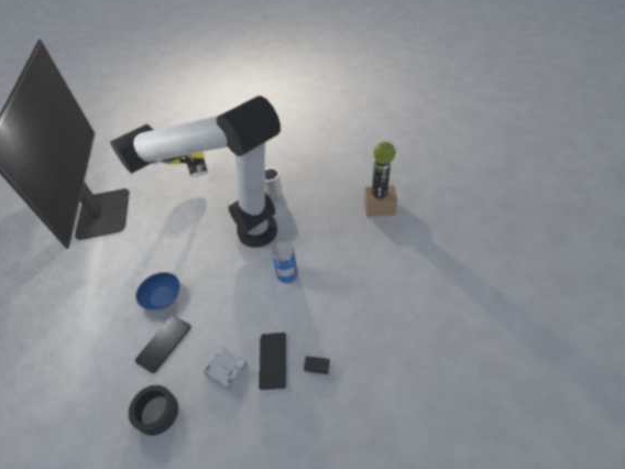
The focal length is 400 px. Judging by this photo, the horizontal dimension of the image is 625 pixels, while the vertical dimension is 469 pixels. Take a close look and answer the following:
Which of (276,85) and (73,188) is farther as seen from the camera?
(276,85)

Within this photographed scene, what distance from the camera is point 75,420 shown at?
98.2 centimetres

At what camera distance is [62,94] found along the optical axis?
1.295 metres

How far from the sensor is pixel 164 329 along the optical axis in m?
1.113

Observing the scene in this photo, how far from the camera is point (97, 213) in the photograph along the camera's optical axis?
1394mm

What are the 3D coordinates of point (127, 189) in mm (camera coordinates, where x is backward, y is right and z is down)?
(-1494, -691, -165)

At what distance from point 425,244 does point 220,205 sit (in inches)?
28.08

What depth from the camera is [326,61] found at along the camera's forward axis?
2034mm

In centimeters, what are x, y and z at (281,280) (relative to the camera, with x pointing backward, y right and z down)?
(-118.2, -9.2, 13.5)

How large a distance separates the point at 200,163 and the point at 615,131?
5.140ft

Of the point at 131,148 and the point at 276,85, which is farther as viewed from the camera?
the point at 276,85

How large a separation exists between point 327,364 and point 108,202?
3.301ft

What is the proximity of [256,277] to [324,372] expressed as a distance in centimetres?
35.9

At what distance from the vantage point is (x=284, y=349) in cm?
105.2

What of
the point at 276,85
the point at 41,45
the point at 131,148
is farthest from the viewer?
the point at 276,85

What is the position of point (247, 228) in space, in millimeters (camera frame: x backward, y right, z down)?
(-1199, -196, -18)

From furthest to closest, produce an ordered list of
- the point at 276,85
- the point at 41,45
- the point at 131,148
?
the point at 276,85 → the point at 41,45 → the point at 131,148

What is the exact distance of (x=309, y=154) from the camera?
1.568m

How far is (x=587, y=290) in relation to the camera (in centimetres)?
111.2

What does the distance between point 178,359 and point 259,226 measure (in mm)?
445

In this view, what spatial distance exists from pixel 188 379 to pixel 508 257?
97.1cm

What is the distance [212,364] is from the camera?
1017 millimetres
